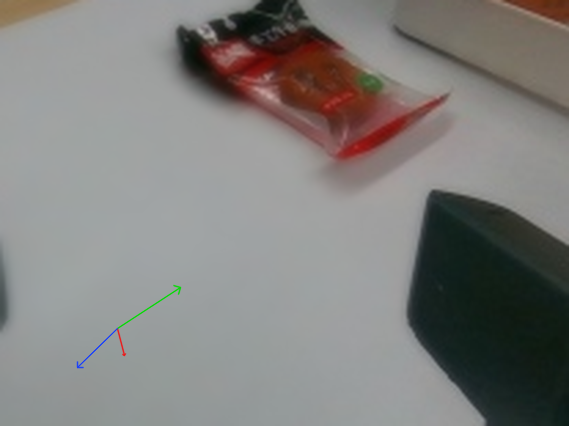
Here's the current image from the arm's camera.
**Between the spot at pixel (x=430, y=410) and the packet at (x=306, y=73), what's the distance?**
21.1 cm

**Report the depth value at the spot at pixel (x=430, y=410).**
24.3 cm

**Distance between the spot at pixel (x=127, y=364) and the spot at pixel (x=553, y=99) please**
33.9 cm

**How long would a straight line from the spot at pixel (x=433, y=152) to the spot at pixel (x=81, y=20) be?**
25.0 cm

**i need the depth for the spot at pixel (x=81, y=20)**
40.8 cm

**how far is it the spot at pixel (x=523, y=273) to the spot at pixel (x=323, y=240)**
21.4 cm

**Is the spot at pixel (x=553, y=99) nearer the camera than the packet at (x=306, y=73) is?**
no

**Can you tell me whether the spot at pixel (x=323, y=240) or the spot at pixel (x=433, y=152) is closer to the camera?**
the spot at pixel (x=323, y=240)

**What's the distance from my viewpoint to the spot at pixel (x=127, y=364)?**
22.5 cm

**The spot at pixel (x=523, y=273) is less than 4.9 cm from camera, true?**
no

